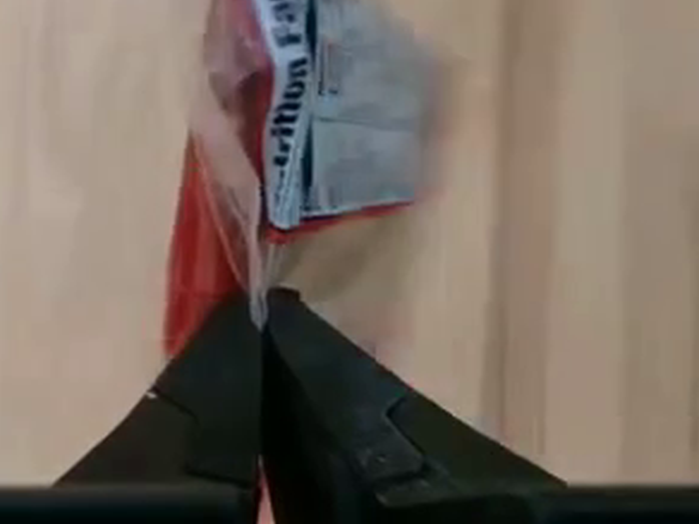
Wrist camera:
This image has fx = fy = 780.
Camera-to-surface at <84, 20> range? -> roughly 25.7 centimeters
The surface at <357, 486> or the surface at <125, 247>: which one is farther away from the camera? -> the surface at <125, 247>
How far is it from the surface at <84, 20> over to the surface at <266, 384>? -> roughly 21.3 centimeters
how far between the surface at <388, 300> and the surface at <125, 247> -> roughly 8.8 centimeters
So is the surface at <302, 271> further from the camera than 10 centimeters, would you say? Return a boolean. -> true
